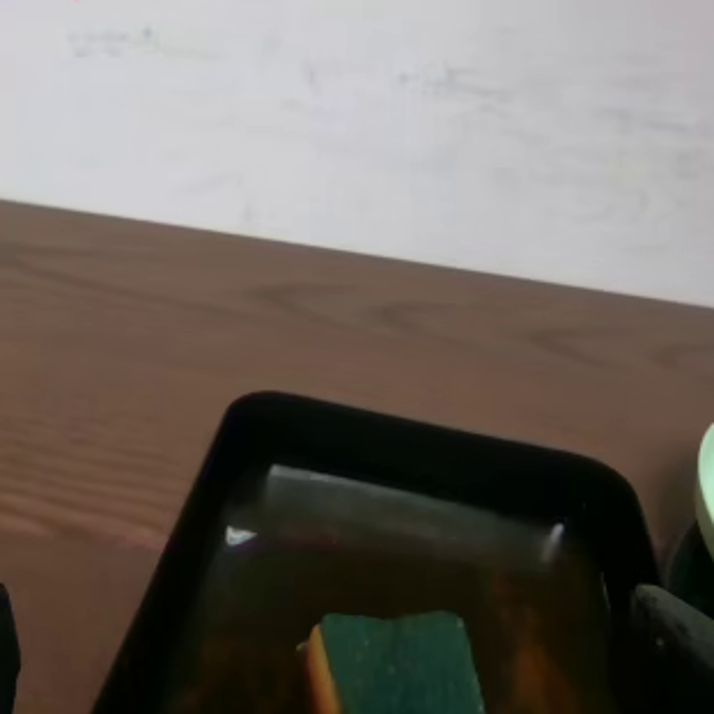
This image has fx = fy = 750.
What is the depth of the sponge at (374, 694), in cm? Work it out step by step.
Real size ≈ 5.4 cm
Endpoints: (314, 696), (481, 692)
Size in pixels = √((481 − 314)² + (696 − 692)²) = 167 px
Distance = focal length × real size / size in pixels = 750 × 5.4 / 167 = 24.3 cm
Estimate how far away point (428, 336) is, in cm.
51.5
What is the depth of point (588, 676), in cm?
29.2
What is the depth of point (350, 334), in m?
0.502
